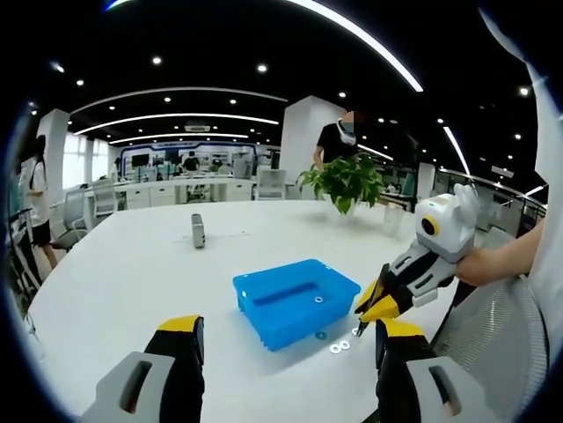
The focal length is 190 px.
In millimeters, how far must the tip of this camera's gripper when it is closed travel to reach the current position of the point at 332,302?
138

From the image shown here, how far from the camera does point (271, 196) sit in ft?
9.499

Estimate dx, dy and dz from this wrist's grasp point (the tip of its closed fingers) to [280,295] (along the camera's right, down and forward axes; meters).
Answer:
(-0.025, 0.056, 0.194)

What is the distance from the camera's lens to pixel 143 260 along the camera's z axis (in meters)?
0.347

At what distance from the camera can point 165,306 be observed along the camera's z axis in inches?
9.34

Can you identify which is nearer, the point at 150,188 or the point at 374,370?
the point at 374,370

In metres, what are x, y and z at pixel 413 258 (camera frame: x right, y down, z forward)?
(0.157, 0.037, 0.202)

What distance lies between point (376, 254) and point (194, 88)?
3892 millimetres

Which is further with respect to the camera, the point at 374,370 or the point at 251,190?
the point at 251,190

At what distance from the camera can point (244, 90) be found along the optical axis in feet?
9.130

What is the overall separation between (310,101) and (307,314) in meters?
3.383

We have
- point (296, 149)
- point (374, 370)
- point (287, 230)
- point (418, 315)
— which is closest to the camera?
point (374, 370)

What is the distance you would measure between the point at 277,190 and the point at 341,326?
9.133 feet

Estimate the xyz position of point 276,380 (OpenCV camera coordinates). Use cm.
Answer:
(-1.8, 17.0, 16.0)

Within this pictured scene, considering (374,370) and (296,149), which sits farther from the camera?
(296,149)

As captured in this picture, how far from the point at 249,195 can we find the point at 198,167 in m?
2.830

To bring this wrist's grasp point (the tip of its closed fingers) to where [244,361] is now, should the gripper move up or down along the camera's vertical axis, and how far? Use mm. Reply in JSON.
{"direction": "down", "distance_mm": 102}

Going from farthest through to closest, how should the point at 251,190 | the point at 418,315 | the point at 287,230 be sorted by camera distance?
1. the point at 251,190
2. the point at 287,230
3. the point at 418,315

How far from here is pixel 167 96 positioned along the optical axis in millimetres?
2496

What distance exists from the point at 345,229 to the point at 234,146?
485.5 centimetres

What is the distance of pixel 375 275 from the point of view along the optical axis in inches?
16.11

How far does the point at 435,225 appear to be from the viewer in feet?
0.512

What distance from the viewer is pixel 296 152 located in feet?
10.428

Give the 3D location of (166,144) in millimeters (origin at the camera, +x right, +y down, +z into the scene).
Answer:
(-3557, -2392, 3976)

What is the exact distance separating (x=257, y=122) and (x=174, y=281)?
5.297 m

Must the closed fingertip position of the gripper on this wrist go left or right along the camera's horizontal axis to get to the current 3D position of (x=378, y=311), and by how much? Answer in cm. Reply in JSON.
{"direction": "right", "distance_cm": 9.3}

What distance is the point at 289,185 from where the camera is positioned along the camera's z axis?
2.958 meters
